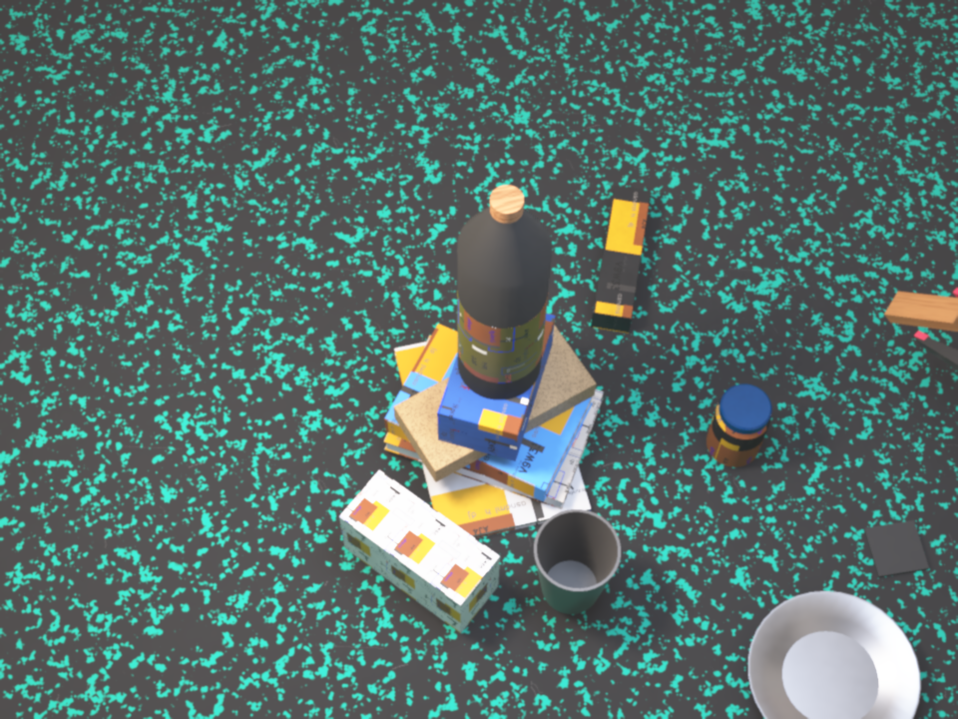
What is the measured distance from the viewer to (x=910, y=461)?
5.912ft

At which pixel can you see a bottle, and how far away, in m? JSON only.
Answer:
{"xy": [502, 297], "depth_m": 1.459}

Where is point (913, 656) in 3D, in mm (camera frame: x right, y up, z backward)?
(459, -314, -1674)

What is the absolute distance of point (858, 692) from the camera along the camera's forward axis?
1673 millimetres

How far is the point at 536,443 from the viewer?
173.5 cm

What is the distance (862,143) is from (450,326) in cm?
58.4

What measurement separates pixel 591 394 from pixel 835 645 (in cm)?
37.5

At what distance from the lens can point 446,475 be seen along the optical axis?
5.621 ft

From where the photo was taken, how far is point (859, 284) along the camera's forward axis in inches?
75.20

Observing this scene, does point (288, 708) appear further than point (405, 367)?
No

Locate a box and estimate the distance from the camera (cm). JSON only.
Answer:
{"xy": [420, 550], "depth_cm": 164.7}

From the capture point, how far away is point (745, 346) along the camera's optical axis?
1869 millimetres

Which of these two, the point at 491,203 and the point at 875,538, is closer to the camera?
the point at 491,203

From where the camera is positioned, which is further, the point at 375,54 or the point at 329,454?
the point at 375,54

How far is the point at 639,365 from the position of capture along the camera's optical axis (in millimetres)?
1855

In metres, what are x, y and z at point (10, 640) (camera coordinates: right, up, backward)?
(-0.501, -0.300, -1.694)

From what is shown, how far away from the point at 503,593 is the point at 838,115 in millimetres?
774

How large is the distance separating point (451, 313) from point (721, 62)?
0.513 metres

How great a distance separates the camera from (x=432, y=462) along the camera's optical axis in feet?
5.544
